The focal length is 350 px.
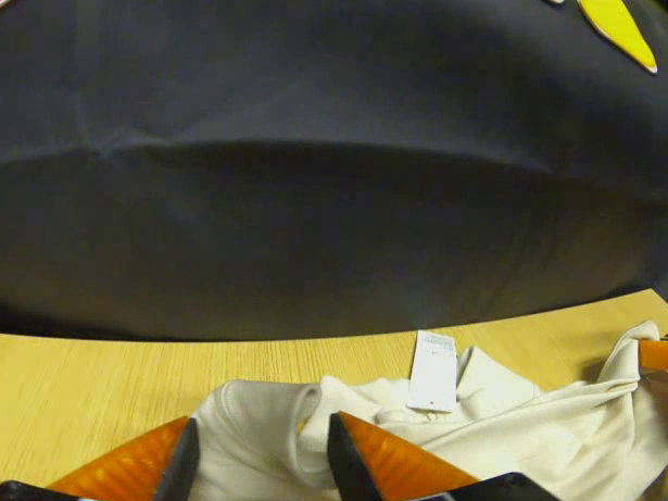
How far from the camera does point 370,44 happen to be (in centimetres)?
15.3

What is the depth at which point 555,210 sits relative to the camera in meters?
0.246

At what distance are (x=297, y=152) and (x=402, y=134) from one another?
6.1cm

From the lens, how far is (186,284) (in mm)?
208

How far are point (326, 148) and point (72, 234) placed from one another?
16.3 centimetres

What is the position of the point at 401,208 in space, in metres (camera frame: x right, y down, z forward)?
(0.042, -0.030, 0.211)

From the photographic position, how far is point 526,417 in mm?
174

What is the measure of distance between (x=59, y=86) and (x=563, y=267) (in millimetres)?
434

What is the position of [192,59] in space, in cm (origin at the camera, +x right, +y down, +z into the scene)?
(-6.3, -11.1, 13.9)

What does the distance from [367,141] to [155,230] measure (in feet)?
0.440

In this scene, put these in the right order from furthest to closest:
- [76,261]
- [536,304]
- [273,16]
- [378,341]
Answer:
1. [536,304]
2. [378,341]
3. [76,261]
4. [273,16]

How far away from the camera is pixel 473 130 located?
0.627 ft

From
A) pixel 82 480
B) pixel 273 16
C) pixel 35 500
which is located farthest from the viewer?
pixel 273 16

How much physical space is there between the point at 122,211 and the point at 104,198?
0.014 metres

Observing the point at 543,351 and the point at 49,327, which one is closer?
the point at 49,327

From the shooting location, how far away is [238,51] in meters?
0.142

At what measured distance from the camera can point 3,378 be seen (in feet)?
0.494

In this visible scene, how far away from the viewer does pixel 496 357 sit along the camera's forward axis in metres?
0.271

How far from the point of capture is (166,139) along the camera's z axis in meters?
0.157

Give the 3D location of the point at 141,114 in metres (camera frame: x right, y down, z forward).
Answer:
(-0.094, -0.083, 0.146)

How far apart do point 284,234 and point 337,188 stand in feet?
0.143

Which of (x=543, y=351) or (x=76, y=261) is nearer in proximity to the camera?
(x=76, y=261)

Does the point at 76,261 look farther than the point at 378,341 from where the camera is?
No
